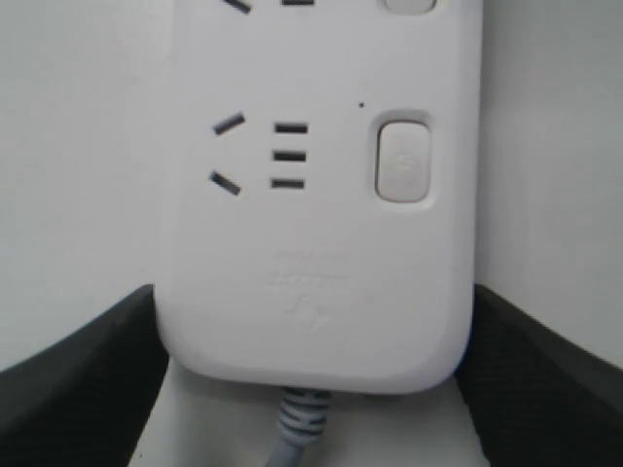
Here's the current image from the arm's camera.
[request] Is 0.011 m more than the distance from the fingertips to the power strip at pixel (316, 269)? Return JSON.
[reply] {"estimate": false}
